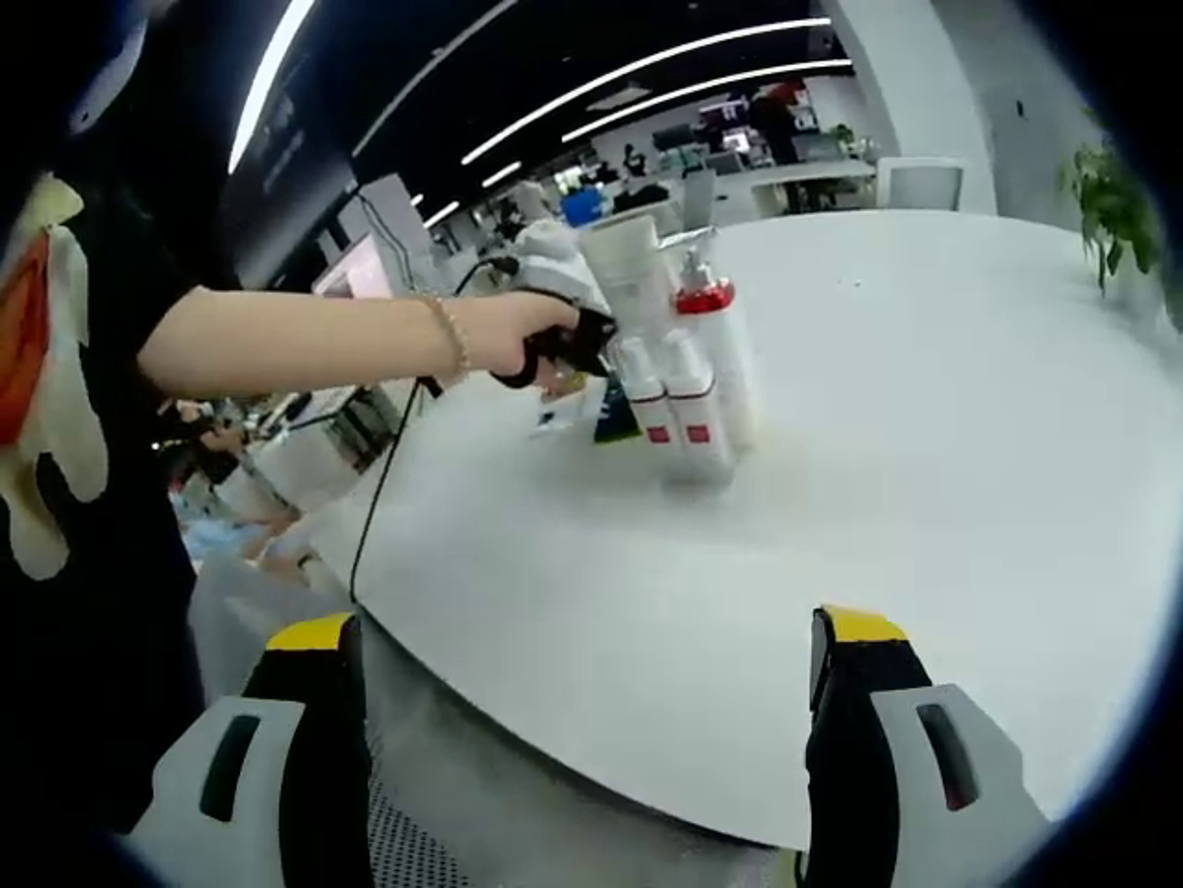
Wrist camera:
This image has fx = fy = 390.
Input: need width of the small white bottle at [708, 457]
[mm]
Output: It's about 32 mm across.
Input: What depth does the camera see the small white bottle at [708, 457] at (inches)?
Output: Looks like 10.4 in.
